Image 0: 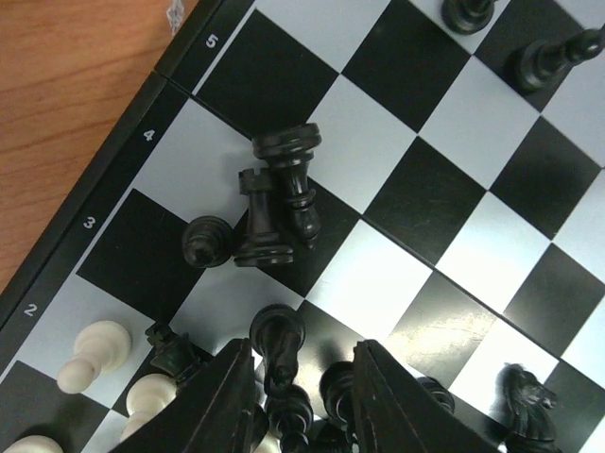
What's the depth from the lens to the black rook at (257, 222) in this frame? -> 105 millimetres
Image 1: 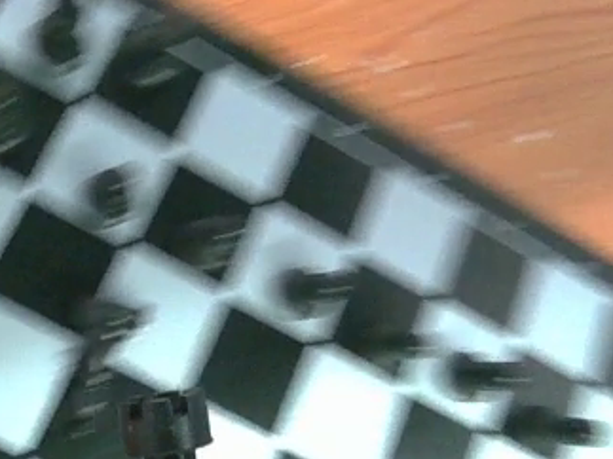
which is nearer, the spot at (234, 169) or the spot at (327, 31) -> The spot at (234, 169)
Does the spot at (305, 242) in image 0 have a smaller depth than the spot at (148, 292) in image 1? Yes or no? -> Yes
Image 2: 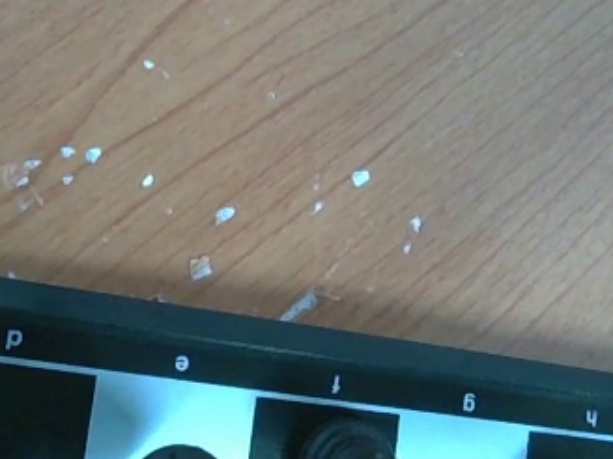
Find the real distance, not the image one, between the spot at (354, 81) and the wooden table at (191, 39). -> 40 millimetres
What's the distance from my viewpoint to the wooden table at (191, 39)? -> 164 millimetres
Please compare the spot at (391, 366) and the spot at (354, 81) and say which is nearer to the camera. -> The spot at (391, 366)
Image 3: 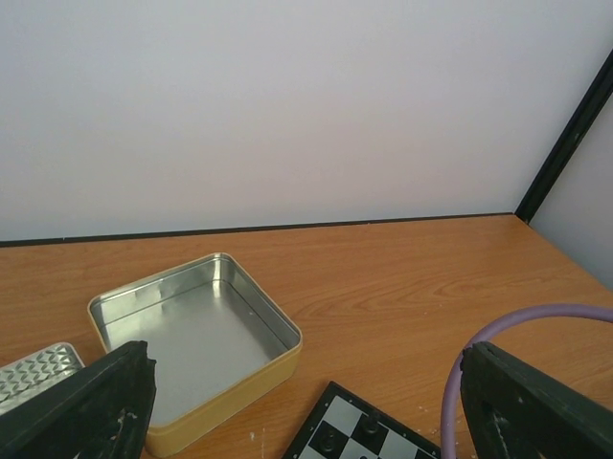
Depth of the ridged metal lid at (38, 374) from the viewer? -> 378 millimetres
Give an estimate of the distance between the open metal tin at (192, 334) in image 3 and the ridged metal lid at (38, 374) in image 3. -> 159 millimetres
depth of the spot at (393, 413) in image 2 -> 153 millimetres
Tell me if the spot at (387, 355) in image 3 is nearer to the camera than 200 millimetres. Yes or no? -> No
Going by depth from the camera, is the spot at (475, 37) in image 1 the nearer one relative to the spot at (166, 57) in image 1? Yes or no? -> No
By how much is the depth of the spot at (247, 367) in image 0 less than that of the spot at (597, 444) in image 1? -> 174 millimetres
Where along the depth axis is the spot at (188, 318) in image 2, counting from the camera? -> 140 millimetres
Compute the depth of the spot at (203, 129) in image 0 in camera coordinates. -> 111 millimetres
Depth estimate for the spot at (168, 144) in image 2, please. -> 159 millimetres
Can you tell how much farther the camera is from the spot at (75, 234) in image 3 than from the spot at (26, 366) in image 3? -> 236 millimetres
